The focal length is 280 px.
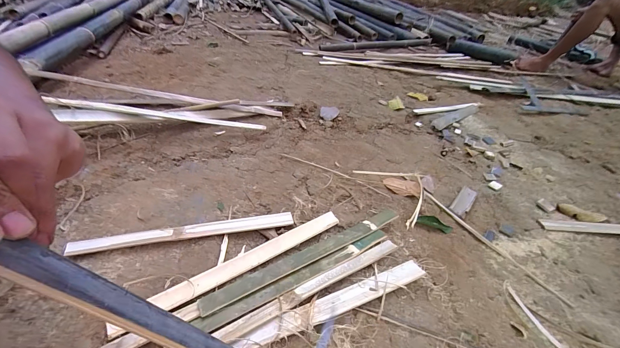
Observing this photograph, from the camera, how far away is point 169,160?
2.457ft

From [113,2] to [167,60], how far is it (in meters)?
1.07

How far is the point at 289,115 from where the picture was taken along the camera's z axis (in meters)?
0.98

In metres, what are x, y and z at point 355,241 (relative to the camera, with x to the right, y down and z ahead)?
(0.087, 0.130, 0.535)

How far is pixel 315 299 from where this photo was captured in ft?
1.49

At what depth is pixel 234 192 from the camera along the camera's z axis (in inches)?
25.86

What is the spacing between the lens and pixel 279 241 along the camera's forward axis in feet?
1.74

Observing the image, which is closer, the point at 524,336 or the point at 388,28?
the point at 524,336

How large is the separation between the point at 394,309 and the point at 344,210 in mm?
222

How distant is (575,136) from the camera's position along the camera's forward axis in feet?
3.39

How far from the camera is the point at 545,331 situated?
456mm

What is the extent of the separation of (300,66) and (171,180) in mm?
1005

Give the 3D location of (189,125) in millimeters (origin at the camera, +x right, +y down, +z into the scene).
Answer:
(-381, -155, 881)

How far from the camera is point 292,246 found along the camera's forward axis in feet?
1.73

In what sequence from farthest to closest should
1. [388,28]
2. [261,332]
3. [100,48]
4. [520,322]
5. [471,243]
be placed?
[388,28], [100,48], [471,243], [520,322], [261,332]

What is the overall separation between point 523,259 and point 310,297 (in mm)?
445

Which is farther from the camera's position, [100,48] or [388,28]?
[388,28]

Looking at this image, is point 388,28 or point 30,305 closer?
point 30,305

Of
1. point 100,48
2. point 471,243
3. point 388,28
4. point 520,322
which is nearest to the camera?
point 520,322

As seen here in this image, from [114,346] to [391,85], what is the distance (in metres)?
1.37

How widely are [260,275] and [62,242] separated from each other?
0.39 meters

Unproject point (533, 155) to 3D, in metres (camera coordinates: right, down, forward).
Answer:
(0.683, -0.056, 0.851)

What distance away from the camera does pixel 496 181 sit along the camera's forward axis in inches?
29.45
